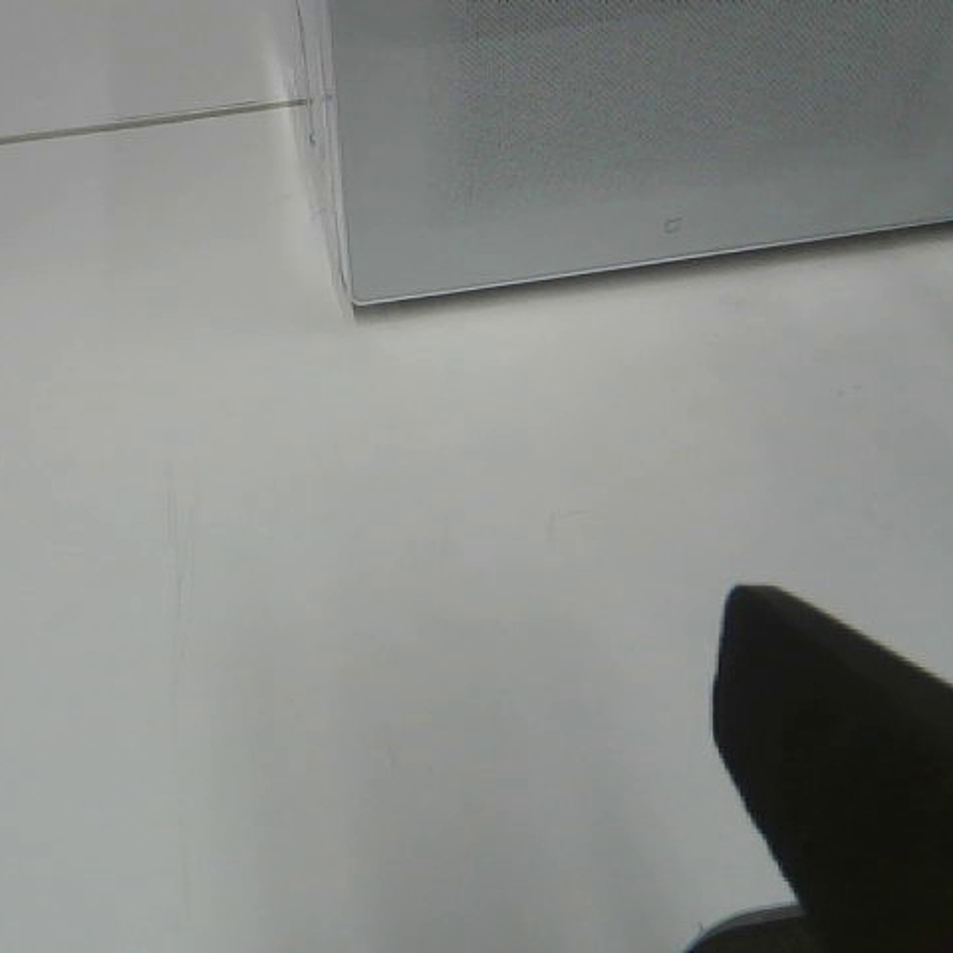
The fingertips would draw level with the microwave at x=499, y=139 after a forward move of 380 millimetres.
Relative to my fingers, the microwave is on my right.
